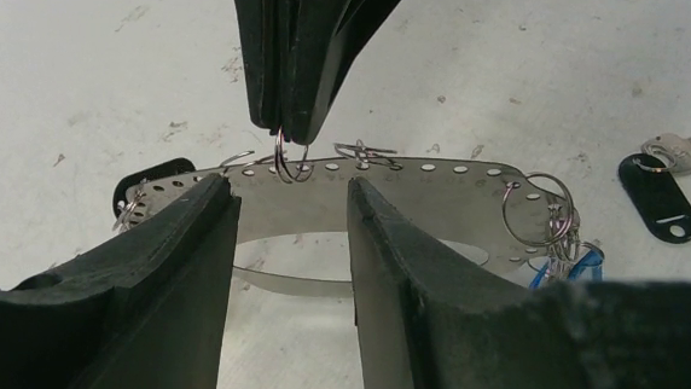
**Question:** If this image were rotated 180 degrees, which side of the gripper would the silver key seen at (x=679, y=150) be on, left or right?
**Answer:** Left.

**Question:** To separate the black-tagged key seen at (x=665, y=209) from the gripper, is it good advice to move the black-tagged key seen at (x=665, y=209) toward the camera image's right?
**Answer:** Yes.

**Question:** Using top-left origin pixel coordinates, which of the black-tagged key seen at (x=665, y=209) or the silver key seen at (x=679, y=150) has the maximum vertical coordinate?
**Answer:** The black-tagged key.

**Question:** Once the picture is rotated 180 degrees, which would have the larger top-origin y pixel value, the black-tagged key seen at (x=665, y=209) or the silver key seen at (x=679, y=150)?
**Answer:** The silver key.

